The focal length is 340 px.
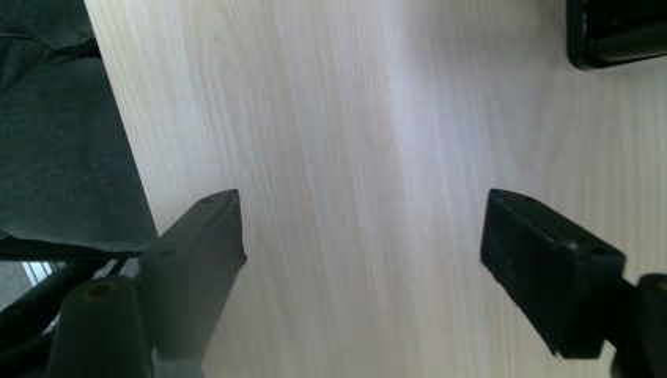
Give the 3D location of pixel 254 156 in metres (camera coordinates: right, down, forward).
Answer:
(-0.049, -0.020, 0.213)

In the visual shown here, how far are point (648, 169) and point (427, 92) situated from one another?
141mm

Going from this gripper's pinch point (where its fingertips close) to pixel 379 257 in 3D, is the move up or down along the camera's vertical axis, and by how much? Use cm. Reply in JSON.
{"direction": "down", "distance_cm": 4.0}

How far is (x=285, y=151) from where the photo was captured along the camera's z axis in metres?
0.21

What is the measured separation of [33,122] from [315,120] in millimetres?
269

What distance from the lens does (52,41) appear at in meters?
0.33

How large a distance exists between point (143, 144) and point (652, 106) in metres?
0.30

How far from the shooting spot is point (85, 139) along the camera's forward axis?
0.30 m

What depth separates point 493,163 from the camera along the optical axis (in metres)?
0.21

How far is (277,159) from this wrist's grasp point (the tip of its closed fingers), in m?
0.11

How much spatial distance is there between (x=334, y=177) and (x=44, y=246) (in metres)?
0.40

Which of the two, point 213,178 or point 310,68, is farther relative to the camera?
point 213,178

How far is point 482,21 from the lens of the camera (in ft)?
0.61

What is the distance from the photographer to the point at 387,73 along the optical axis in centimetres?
19.6

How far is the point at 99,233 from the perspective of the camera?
32.2 cm

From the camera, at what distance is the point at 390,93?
19.9 cm

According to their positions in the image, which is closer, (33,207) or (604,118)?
(604,118)

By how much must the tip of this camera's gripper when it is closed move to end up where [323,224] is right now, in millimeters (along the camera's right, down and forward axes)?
(-15, 17, 111)

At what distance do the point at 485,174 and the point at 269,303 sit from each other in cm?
16.8

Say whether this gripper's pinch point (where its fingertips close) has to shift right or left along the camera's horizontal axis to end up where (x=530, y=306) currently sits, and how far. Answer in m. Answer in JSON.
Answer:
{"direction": "right", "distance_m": 0.037}

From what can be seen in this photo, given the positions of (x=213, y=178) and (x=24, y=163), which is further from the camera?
(x=24, y=163)

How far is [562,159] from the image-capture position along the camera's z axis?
204 millimetres

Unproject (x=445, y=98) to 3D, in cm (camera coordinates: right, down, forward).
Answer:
(6.6, -5.2, 19.8)

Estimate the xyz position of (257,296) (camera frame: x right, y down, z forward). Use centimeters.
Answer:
(-5.3, 7.6, 24.0)

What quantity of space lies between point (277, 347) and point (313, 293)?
53 millimetres

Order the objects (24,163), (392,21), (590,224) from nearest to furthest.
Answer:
(392,21) < (590,224) < (24,163)

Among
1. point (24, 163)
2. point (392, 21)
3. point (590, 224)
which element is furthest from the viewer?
point (24, 163)
